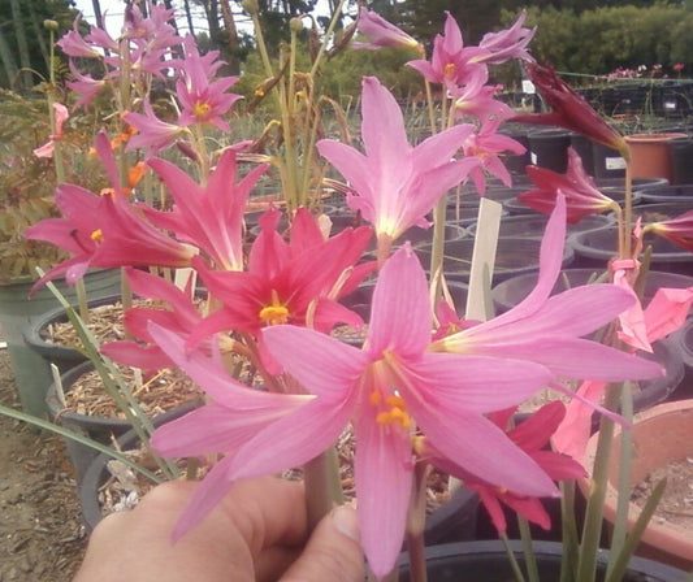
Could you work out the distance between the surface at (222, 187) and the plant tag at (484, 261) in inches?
About 14.8 inches.
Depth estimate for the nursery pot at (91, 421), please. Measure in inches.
About 76.2 inches.
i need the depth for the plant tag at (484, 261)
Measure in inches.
About 47.7 inches.
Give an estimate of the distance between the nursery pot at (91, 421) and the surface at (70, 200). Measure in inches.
About 40.6 inches.
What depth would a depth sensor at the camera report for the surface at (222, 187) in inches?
About 37.1 inches.
